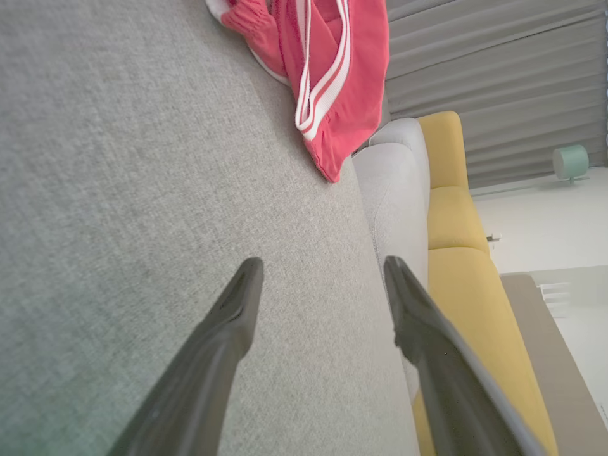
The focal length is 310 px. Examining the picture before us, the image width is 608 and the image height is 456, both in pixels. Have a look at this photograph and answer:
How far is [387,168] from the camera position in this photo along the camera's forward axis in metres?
1.00

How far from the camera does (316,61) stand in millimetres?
207

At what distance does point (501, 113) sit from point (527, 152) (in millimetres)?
492

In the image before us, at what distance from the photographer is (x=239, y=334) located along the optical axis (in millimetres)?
80

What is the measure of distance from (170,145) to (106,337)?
0.247 feet

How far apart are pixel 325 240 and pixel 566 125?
383.0 centimetres

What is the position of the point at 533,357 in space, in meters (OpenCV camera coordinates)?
(0.968, 0.546, 1.209)

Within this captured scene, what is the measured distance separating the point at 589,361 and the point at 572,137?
2.55m

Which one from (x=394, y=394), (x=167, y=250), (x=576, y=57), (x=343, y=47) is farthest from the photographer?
(x=576, y=57)

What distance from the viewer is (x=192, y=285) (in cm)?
13.0

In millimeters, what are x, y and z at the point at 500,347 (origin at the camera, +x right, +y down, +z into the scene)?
(639, 388, 945)

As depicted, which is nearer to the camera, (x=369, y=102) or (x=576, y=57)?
(x=369, y=102)

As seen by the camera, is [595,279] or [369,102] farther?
[595,279]

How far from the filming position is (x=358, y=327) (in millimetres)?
283

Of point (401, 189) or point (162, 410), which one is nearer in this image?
point (162, 410)

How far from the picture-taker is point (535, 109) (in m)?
2.94

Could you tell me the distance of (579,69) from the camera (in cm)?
268.0

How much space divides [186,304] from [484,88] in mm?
3744

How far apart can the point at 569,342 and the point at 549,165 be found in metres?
2.35

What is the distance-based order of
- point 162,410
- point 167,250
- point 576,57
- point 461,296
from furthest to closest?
point 576,57, point 461,296, point 167,250, point 162,410

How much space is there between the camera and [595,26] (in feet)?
8.25

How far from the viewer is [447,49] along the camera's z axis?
9.920 feet

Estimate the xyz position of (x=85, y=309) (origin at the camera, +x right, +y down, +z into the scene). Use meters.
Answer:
(-0.067, 0.025, 0.096)
